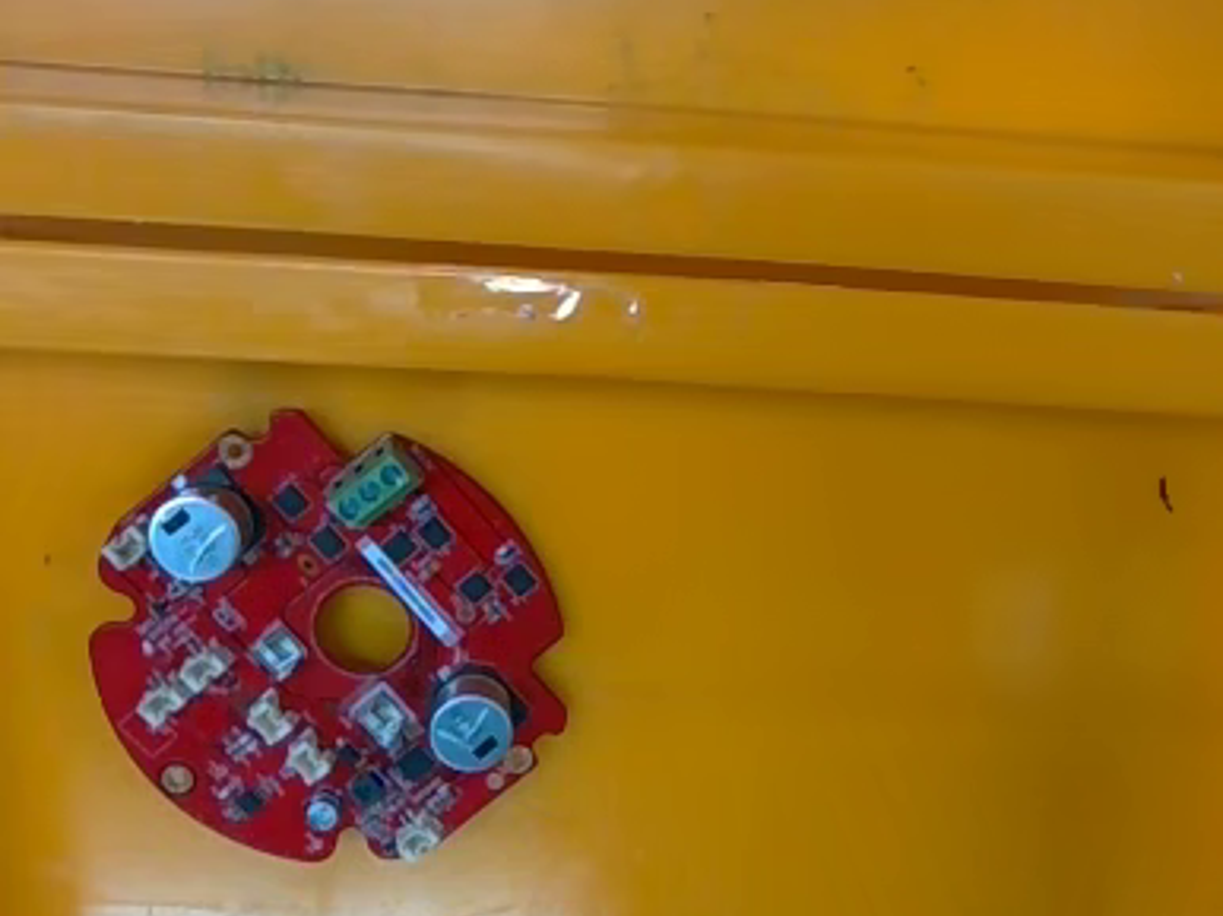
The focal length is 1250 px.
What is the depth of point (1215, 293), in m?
0.179
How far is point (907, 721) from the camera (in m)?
0.272
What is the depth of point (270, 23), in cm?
21.9
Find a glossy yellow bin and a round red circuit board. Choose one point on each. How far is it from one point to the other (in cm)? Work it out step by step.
Glossy yellow bin: pixel (1015, 445), depth ≈ 25.1 cm
Round red circuit board: pixel (239, 705), depth ≈ 25.2 cm
Offset across the image ≈ 16.5 cm
Depth offset = 25.2 - 25.1 = 0.1 cm
Total distance = √(offset across the image² + depth offset²) = √(16.5² + 0.1²) = 16.5 cm
